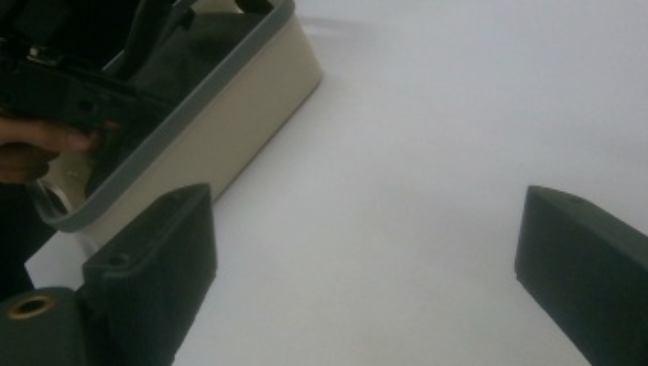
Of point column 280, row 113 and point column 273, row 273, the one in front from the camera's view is point column 273, row 273.
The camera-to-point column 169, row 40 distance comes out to 0.392 meters.
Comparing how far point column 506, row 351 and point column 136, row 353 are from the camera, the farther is point column 506, row 351.
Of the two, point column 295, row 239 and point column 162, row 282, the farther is point column 295, row 239.
